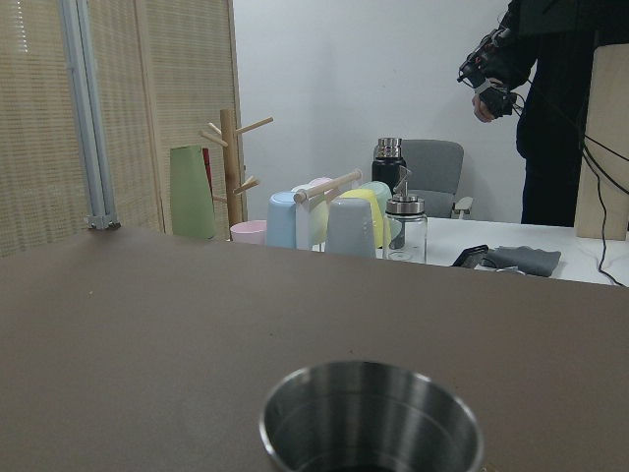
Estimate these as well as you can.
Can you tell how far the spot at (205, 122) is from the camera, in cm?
177.5 centimetres
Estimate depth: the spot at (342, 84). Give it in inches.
97.0 inches
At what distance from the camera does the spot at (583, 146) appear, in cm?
97.8 centimetres
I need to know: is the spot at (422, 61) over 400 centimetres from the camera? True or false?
false
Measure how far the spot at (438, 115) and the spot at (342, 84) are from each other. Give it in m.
0.544 metres
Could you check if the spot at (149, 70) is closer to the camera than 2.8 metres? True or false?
true
